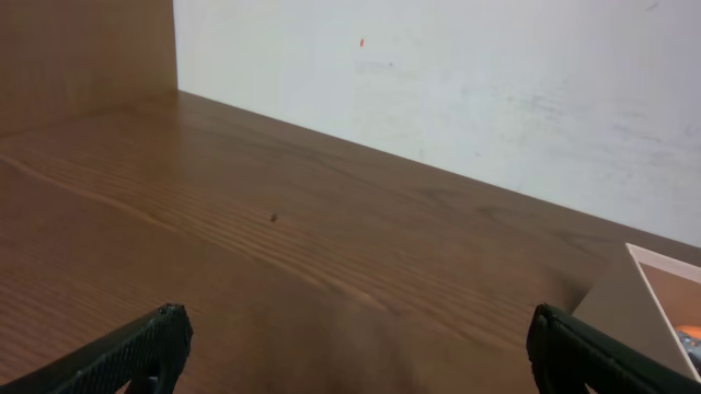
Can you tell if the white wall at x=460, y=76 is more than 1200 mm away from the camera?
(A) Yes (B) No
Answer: B
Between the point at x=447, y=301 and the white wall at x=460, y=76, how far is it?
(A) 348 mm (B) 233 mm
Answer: A
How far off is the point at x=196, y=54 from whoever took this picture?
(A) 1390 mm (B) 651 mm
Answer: B
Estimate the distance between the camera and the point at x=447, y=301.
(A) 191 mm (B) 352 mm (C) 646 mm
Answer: B
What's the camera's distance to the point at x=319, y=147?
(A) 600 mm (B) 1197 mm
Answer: A
